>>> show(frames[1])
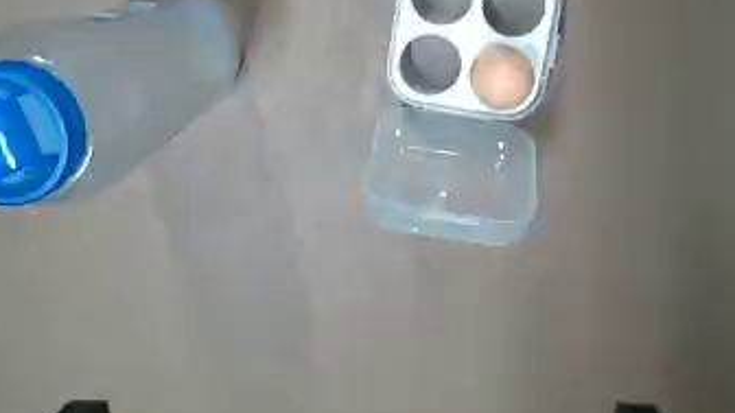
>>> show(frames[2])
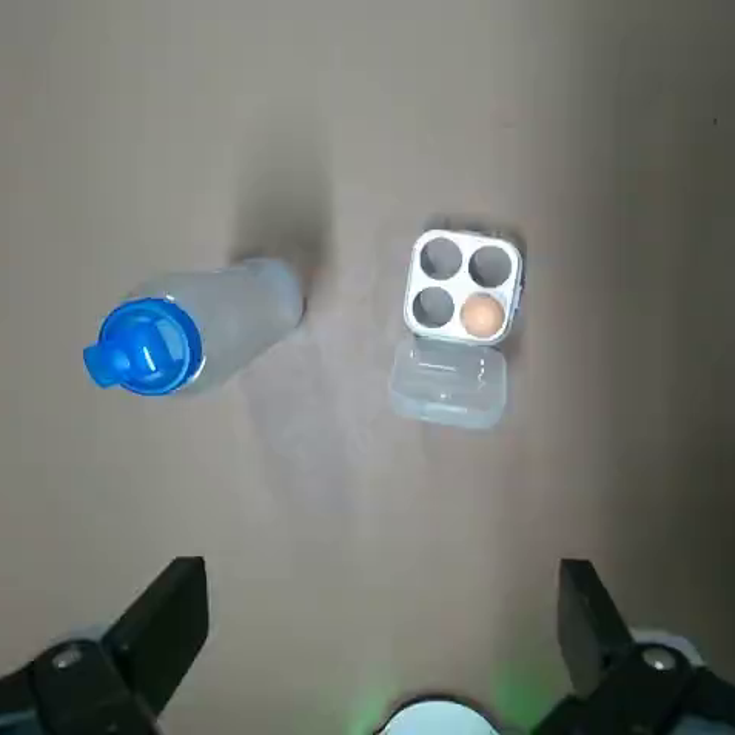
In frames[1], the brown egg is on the right.
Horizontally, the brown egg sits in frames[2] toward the right.
